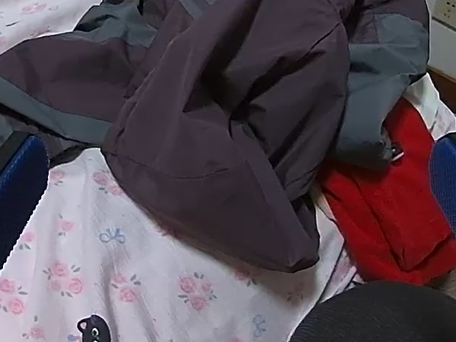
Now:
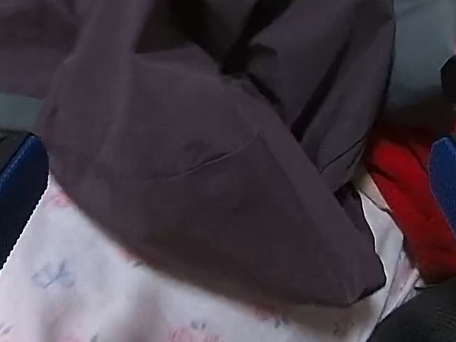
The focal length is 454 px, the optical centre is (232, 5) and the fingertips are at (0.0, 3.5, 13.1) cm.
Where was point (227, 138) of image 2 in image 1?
[229, 160]
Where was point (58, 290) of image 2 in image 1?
[114, 245]
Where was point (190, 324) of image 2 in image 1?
[193, 274]
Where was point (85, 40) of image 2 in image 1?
[146, 91]
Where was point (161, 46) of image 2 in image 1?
[197, 105]
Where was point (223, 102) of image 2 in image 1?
[229, 142]
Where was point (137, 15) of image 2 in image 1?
[185, 91]
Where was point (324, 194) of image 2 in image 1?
[284, 201]
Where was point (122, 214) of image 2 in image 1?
[163, 199]
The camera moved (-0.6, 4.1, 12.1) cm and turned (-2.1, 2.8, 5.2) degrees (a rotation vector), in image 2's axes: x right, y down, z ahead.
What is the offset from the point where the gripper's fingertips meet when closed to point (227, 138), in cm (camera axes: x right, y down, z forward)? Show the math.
Same point in image 1: (229, 160)
Lens distortion: small
Corrected for the turn = (229, 160) rotated by (2.1, -2.8, -5.2) degrees = (220, 142)
Disparity in x = 220 − 227 = -7 px, too small to triangulate
Estimated depth ≈ 13.3 cm
Right of the camera = (x − centre x) × depth / focal length = (227 − 232) × 13.3 / 454 = -0.1 cm
Down from the camera = (y − centre y) × depth / focal length = (138 − 5) × 13.3 / 454 = 3.9 cm
Offset = (right, down, depth) − fingertips = (-0.1, 3.9, 13.3) − (0.0, 3.5, 13.1) = (-0.1, 0.4, 0.2) cm
Between the fingers? yes
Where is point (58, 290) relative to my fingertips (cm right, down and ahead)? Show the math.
Same point in image 1: (114, 245)
Lens distortion: too large to triangulate
Estimated depth ≈ 15.9 cm
Right of the camera ≈ -7.6 cm
Down from the camera ≈ 12.4 cm
Offset = (right, down, depth) − fingertips = (-7.6, 12.4, 15.9) − (0.0, 3.5, 13.1) = (-7.6, 8.9, 2.8) cm
Between the fingers? no
